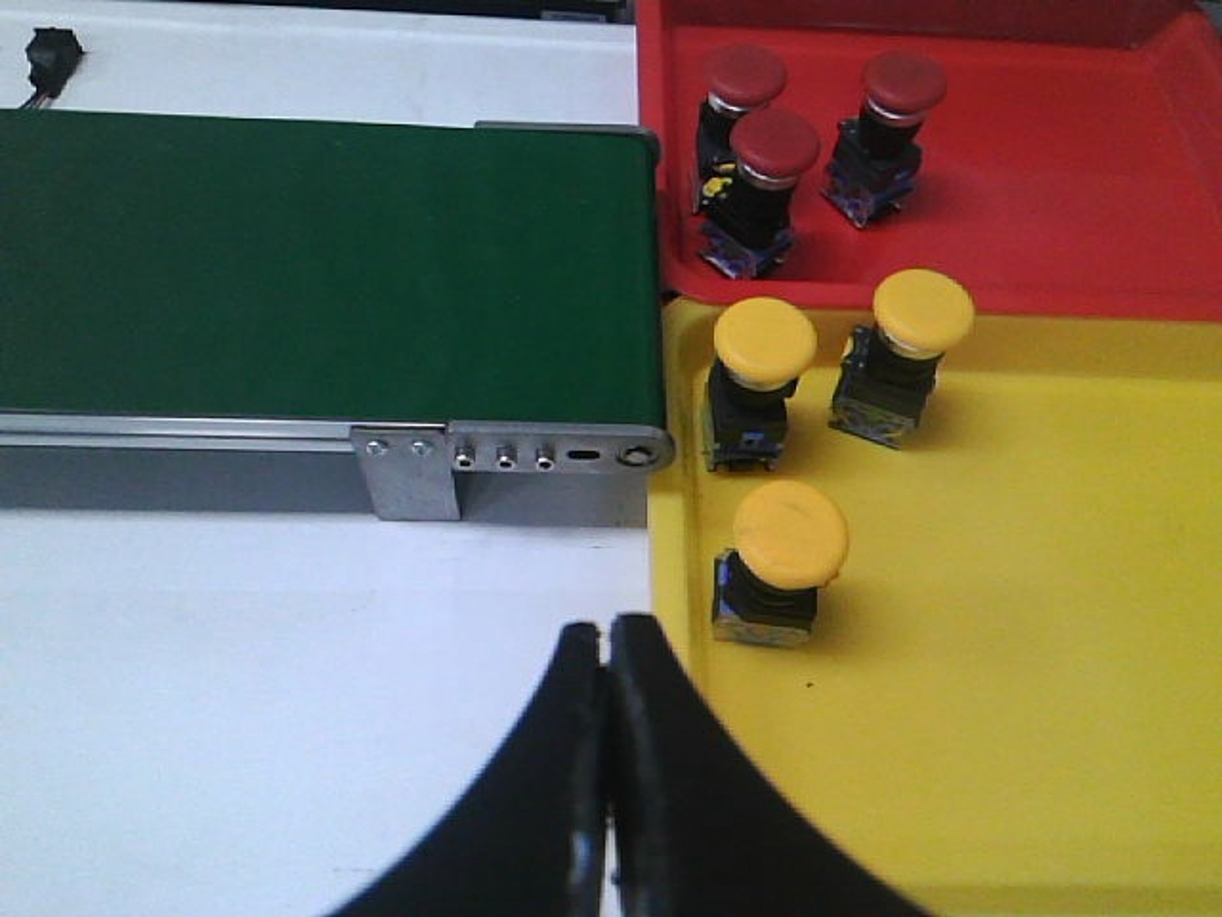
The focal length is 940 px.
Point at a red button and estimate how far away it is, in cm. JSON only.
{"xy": [745, 75], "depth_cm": 41.7}
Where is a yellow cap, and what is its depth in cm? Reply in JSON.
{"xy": [791, 533], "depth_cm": 30.3}
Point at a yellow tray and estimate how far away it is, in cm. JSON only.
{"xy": [995, 717], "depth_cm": 34.9}
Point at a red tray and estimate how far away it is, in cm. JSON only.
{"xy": [1066, 199], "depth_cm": 49.3}
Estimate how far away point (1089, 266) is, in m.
0.469
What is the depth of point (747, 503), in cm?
31.0
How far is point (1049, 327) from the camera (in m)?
0.415
